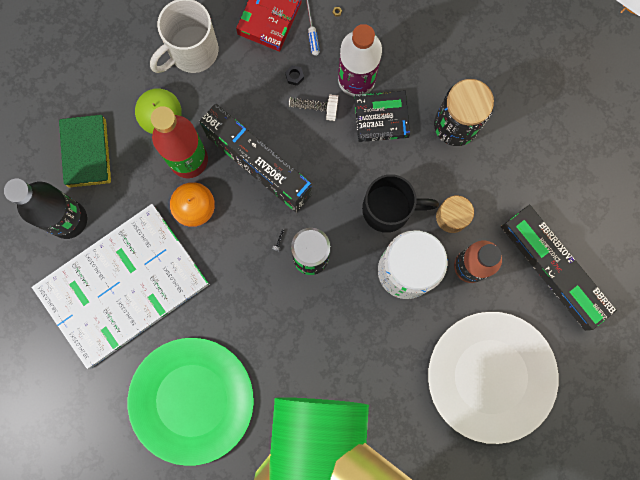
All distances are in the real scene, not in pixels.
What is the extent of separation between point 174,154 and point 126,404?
380mm

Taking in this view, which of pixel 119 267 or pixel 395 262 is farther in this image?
pixel 119 267

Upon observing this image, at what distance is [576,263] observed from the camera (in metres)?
1.278

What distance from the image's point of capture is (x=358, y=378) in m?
1.293

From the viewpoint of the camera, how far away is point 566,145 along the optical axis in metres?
1.342

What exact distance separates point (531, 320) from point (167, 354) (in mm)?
541

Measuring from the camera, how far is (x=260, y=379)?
4.237 ft

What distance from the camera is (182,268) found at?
129.1 cm

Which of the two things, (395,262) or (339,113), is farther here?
(339,113)

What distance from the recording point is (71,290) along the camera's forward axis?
128.5 centimetres

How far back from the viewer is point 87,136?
131.2cm

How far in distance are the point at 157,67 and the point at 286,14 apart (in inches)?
8.38

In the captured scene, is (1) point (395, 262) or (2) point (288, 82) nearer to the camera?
(1) point (395, 262)

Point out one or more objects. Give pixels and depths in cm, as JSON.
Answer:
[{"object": "plate", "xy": [493, 377], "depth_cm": 129.1}, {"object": "mug", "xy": [184, 32], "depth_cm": 135.7}]

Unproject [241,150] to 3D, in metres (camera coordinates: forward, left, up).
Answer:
(1.239, 0.111, 0.127)

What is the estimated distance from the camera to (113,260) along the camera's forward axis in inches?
50.84

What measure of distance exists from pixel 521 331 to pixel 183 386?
19.81 inches

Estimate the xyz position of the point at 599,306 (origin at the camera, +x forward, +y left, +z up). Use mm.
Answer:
(1270, -405, -96)
